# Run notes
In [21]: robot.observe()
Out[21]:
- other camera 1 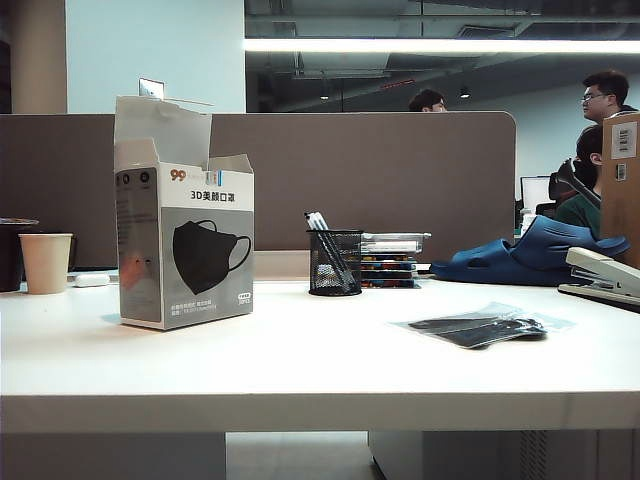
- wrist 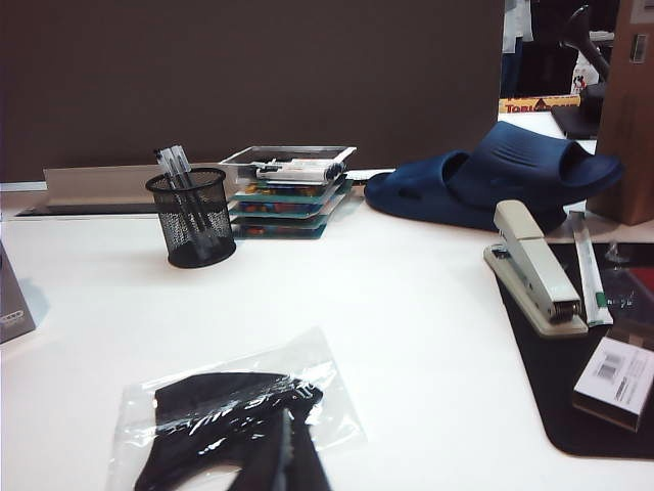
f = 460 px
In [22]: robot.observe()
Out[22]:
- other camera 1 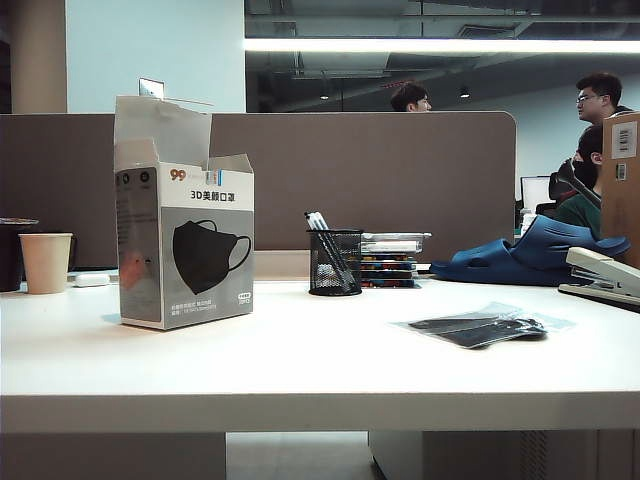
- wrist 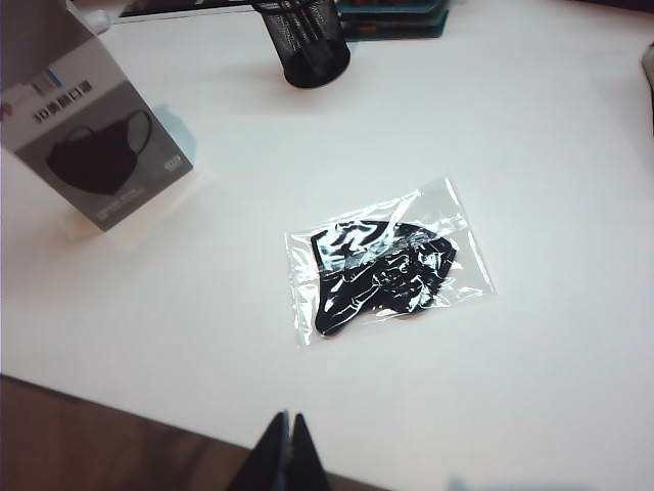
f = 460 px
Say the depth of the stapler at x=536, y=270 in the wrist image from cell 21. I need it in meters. 0.388 m
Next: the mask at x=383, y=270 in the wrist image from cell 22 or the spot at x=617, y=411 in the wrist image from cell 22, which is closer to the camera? the spot at x=617, y=411 in the wrist image from cell 22
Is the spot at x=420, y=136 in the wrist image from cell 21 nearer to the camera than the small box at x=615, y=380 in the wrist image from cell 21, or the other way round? the small box at x=615, y=380 in the wrist image from cell 21
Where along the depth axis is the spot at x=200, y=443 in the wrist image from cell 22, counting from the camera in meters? 0.359 m
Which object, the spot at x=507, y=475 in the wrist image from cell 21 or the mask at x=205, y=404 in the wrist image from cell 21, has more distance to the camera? the mask at x=205, y=404 in the wrist image from cell 21
